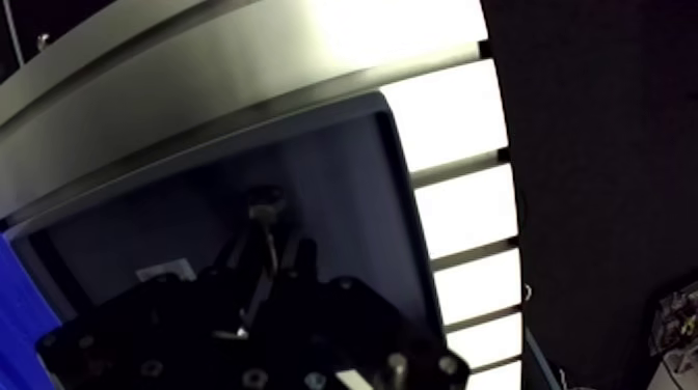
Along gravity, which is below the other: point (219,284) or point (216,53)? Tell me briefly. The one that's lower is point (216,53).
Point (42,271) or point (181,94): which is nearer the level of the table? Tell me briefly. Of point (42,271) and point (181,94), point (181,94) is lower.
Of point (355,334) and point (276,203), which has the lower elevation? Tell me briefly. The one that's lower is point (276,203).
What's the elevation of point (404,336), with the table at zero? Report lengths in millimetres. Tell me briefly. Point (404,336) is 87 mm above the table.
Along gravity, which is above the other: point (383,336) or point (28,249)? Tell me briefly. Of point (383,336) and point (28,249), point (383,336) is higher.
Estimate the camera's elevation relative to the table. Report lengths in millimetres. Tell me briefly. The lens's height over the table is 163 mm.
